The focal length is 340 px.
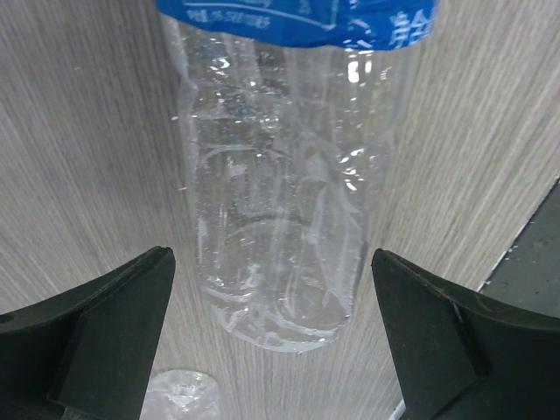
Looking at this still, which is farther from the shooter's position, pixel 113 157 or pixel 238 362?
pixel 238 362

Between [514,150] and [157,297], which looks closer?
[157,297]

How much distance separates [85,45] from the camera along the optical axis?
11.5 centimetres

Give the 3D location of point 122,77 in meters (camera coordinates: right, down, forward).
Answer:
(-0.057, -0.048, 0.122)

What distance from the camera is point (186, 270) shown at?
0.19 metres

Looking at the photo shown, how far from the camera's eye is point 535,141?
14.6 centimetres

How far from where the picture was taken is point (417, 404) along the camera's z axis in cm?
10.2

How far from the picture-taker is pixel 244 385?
0.30 metres

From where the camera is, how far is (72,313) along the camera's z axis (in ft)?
0.25

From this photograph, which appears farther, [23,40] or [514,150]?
[514,150]

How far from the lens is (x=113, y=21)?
0.11m

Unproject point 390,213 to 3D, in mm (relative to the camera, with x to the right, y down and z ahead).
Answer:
(54, 1, 170)

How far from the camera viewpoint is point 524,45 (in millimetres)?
120

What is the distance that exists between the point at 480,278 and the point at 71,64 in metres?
0.23

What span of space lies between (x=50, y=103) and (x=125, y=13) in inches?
1.85

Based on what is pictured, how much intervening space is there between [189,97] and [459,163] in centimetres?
11.8

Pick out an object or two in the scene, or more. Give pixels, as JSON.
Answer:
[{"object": "blue-labelled bottle", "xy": [280, 175]}]

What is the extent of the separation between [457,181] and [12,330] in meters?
0.17
